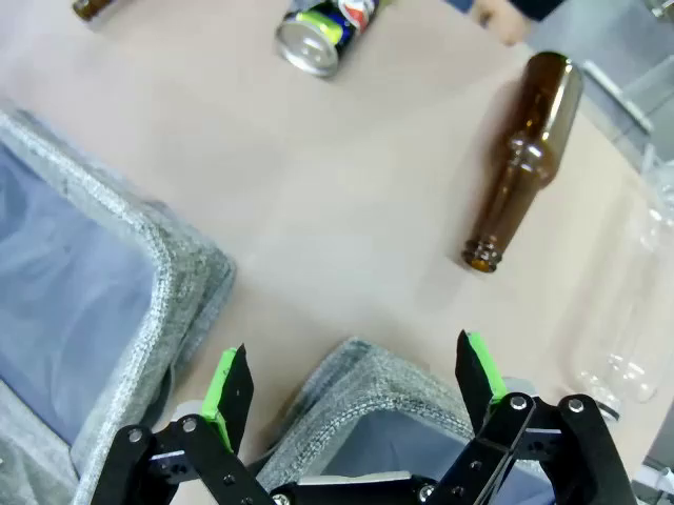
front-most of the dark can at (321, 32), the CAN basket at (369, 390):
the CAN basket
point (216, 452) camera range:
8.4 cm
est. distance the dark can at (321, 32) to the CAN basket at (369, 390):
21.5 cm
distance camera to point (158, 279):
13.4 cm
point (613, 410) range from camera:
27.0 cm
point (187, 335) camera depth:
22.9 cm
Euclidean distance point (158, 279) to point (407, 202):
17.9 cm
